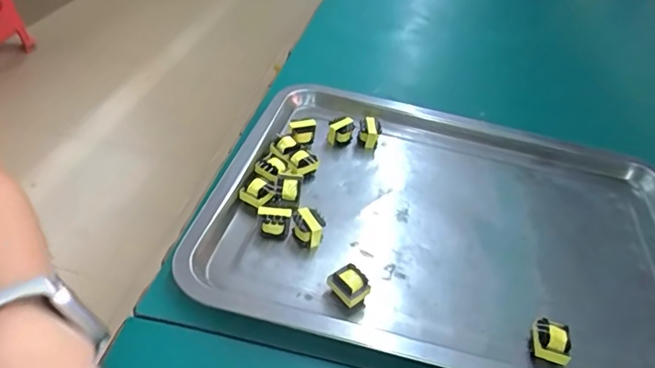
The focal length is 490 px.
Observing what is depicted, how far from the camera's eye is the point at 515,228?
0.40 meters

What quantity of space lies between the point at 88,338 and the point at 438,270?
0.769 ft

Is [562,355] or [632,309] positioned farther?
[632,309]

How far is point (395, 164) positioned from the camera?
0.45 meters

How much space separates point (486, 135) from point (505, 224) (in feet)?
0.35

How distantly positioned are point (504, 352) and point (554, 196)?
7.39 inches

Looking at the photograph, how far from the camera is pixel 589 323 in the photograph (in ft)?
1.09

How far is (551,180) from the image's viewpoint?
17.90 inches

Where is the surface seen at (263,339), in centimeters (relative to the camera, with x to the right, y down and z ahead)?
(-3.9, 9.5, 29.8)

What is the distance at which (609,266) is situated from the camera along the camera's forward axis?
0.38 m

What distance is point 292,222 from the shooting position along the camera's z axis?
0.36m

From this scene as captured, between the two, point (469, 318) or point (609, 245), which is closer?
point (469, 318)

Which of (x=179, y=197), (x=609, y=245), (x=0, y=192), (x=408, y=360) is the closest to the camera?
(x=408, y=360)

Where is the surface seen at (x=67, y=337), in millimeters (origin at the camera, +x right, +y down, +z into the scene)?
(-122, 72, 229)

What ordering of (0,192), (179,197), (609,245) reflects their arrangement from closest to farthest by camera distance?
(0,192)
(609,245)
(179,197)

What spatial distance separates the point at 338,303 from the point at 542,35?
0.61 metres

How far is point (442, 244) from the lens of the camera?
0.38 metres

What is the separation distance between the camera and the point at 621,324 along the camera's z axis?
0.34 metres

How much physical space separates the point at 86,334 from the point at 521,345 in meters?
0.26

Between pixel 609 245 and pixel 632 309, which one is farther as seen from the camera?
pixel 609 245

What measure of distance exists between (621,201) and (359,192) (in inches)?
9.47

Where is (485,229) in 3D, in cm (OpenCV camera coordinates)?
(12.9, 3.7, 39.7)

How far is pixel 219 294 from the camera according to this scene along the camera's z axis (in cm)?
31.0
